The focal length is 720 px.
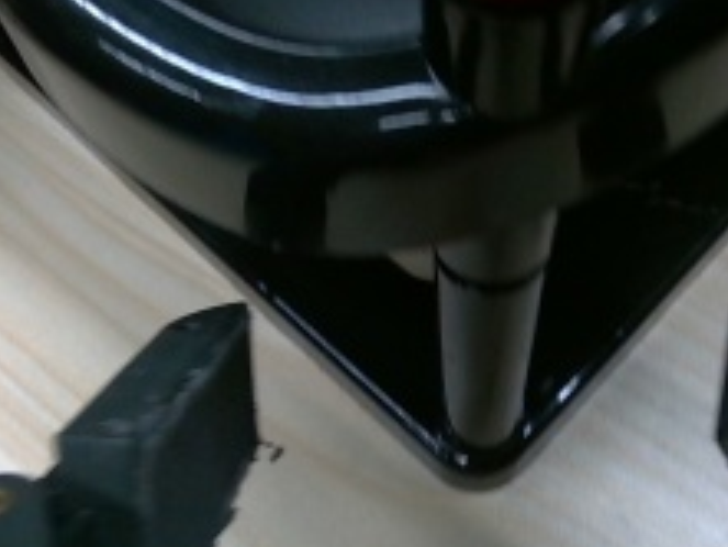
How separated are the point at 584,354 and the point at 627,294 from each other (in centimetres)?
1.9

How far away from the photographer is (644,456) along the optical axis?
0.152 metres

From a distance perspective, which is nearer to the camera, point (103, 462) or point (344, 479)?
point (103, 462)

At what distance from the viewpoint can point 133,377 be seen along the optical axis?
0.253 feet

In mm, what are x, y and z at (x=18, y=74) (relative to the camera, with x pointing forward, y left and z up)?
(241, 109, 63)

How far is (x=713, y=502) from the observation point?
14.5 cm

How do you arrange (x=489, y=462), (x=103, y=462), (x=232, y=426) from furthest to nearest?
1. (x=489, y=462)
2. (x=232, y=426)
3. (x=103, y=462)

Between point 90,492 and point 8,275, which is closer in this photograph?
point 90,492

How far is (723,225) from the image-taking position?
171 mm

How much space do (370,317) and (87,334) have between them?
0.074 m

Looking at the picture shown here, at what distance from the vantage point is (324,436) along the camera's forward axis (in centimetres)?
16.5

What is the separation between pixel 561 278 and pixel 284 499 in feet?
0.265

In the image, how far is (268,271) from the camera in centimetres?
18.1

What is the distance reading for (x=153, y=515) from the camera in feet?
0.218

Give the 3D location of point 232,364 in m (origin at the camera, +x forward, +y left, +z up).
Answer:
(0.085, 0.015, -0.011)

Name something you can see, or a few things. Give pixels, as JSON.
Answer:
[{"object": "post", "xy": [495, 341]}]

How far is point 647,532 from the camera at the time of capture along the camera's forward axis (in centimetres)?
14.4

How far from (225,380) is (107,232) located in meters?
0.136
